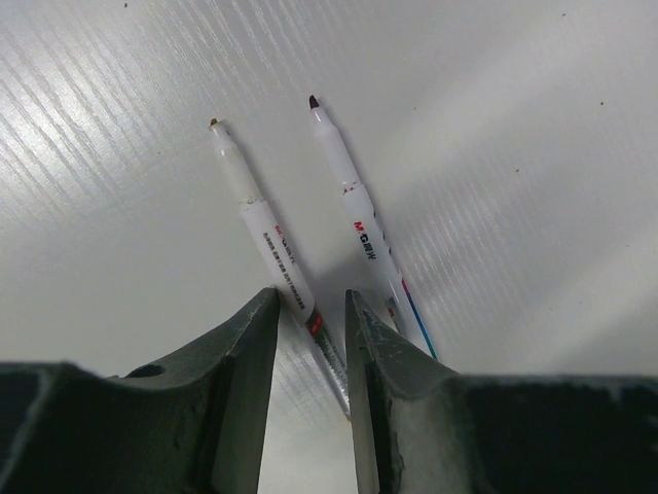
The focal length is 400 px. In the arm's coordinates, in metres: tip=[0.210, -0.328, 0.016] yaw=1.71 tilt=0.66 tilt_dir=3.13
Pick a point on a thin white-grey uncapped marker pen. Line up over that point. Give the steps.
Thin white-grey uncapped marker pen: pixel (269, 242)
Going straight down, the gripper lands at: (330, 298)
Error right in the picture: about -0.021 m
Error up in the picture: about 0.022 m
Picture right, in the arm's axes = (cos(yaw), sin(yaw)) = (cos(1.71), sin(1.71)) = (-0.139, 0.990)
Picture up, in the arm's axes = (-sin(yaw), cos(yaw)) = (-0.990, -0.139)
Move = error right * picture right + error up * picture up = -0.021 * (-0.139, 0.990) + 0.022 * (-0.990, -0.139) = (-0.019, -0.024) m
Goal = tip + move = (0.210, -0.328) + (-0.019, -0.024) = (0.191, -0.352) m
Length of the move = sqrt((-0.019)^2 + (-0.024)^2) = 0.031 m
Lined up already (within 0.02 m)? 0.031 >= 0.02, so no
